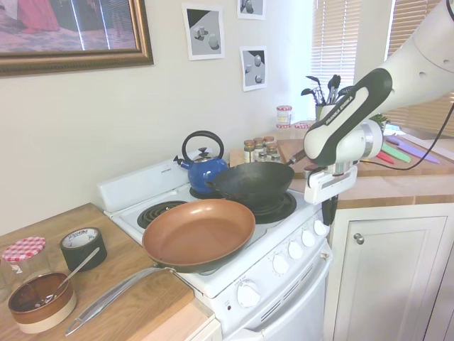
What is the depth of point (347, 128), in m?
0.53
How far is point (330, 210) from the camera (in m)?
0.79
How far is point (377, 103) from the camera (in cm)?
47.6
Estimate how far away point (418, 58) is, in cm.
42.3
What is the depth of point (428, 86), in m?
0.43
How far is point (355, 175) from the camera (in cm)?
81.1
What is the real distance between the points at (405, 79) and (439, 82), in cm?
4.5
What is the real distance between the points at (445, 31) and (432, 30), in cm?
1.9
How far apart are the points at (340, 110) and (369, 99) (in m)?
0.06
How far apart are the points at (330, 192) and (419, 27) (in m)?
0.44
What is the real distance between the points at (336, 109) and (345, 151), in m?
0.10
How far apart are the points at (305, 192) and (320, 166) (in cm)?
12.7
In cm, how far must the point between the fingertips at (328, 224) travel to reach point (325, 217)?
2.7
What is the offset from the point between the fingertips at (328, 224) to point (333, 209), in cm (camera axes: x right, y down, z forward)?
0.6, -4.5, -2.2
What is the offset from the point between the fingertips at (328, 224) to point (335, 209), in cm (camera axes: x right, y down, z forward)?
1.2, -4.7, -1.8
